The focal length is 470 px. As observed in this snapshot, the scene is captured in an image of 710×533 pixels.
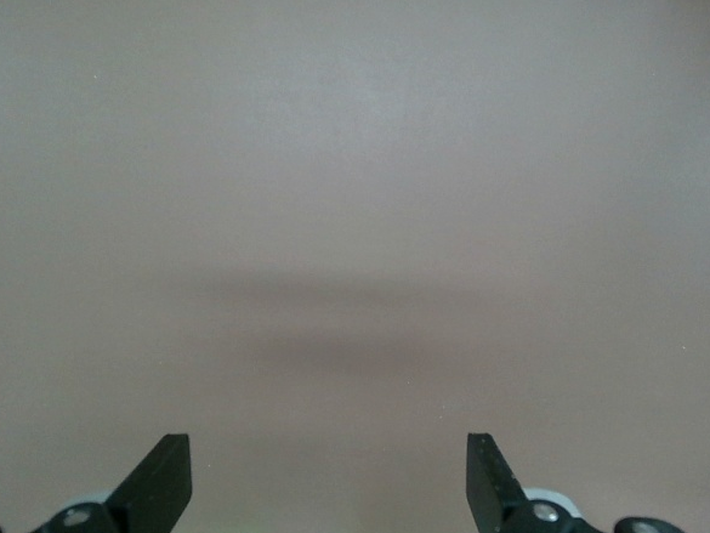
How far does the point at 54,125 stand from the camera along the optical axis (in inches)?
22.96

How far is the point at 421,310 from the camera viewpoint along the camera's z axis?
628 mm

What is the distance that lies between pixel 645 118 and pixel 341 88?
1.253ft

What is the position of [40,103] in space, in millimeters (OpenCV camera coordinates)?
(-388, -201, 578)

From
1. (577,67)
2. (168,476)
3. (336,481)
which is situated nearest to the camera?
(168,476)

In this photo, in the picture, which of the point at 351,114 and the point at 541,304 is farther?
the point at 541,304

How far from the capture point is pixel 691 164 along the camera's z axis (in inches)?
23.30

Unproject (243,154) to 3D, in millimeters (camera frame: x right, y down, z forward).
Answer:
(-140, -140, 590)

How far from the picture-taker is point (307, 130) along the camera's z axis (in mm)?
584

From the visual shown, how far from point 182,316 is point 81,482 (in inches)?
11.78

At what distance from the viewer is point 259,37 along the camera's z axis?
0.563m

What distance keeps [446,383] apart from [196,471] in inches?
14.93

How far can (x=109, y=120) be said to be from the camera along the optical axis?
58.2 cm

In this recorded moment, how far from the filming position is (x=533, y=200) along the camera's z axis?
1.971 ft

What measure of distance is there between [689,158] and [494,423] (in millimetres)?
432

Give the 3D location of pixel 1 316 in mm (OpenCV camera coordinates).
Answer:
(-474, 67, 630)

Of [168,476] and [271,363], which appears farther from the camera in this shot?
[271,363]

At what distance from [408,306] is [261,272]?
19.9 centimetres

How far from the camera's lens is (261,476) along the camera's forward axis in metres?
0.675

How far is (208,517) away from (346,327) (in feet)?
1.173

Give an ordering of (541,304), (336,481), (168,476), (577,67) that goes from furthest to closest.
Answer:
(336,481), (541,304), (577,67), (168,476)

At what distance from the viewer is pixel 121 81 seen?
1.881 ft
